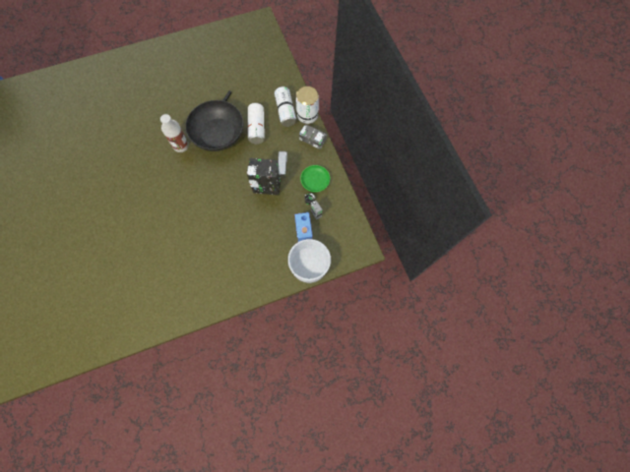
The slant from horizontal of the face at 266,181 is 89 degrees.
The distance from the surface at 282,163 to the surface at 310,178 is 10.6 cm.
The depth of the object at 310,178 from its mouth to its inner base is 1.3 cm.
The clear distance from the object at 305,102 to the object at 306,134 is 2.4 cm.
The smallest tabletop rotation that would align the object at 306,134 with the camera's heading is 64 degrees.
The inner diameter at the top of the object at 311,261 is 11.7 cm.
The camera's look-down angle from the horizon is 71 degrees.
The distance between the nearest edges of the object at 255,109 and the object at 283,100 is 4.9 cm.
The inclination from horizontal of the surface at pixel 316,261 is 0 degrees.
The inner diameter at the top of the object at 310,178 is 9.2 cm.
